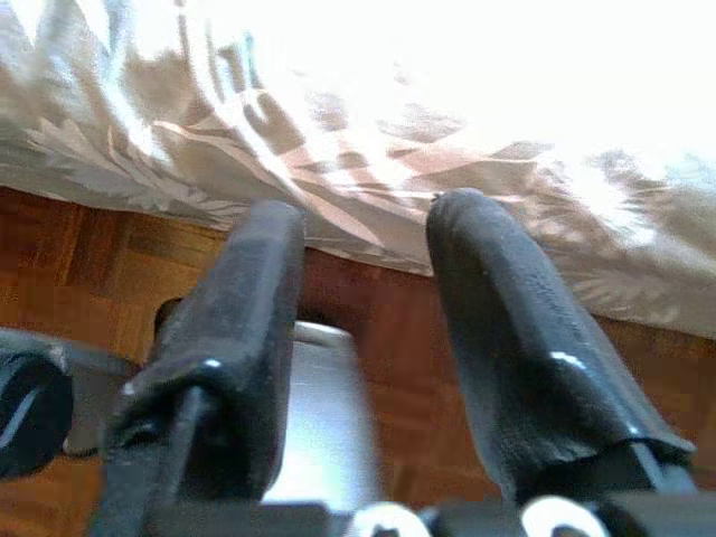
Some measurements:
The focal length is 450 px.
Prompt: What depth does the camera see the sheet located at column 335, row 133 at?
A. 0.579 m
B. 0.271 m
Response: B

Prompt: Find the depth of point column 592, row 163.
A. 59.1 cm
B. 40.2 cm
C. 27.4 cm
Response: C

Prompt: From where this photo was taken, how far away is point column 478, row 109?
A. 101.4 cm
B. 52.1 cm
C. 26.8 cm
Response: C

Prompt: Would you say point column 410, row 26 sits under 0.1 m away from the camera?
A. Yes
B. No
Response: B

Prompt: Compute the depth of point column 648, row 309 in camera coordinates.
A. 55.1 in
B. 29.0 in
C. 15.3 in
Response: C

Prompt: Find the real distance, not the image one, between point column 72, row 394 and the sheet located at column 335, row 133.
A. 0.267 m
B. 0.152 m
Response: A

